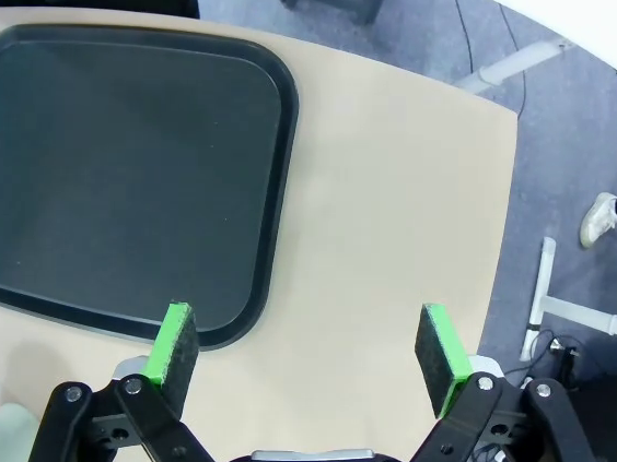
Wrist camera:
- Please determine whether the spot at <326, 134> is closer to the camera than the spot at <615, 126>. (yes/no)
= yes
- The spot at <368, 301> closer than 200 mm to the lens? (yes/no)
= no
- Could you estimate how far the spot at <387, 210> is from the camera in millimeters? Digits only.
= 355
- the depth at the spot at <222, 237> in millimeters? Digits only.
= 330
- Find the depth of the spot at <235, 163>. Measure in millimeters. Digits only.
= 328
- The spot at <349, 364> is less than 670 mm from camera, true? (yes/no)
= yes
